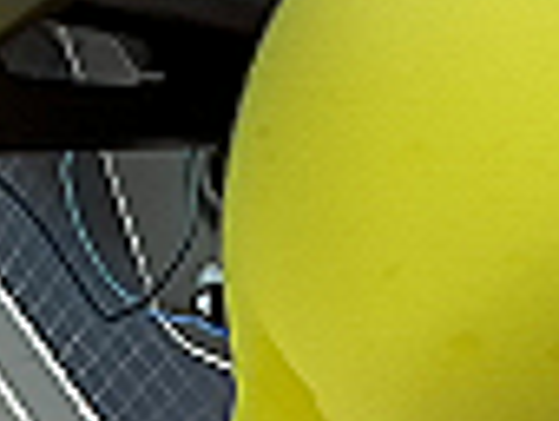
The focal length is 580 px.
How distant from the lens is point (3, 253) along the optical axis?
3.556ft

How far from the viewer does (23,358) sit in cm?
105.5

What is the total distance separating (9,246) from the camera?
3.501 ft

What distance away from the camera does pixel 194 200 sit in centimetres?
47.8

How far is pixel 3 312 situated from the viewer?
3.599 ft

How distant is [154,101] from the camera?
0.197m

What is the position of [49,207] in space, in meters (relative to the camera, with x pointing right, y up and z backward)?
(-0.376, 0.005, -0.977)

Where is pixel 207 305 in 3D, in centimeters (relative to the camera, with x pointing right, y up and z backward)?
(-5.8, -7.8, -47.1)

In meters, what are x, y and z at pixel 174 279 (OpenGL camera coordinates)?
(-0.089, -0.059, -0.498)

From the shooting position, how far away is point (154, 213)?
511 millimetres

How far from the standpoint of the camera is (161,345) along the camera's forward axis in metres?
0.919

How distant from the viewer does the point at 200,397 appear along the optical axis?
0.894m
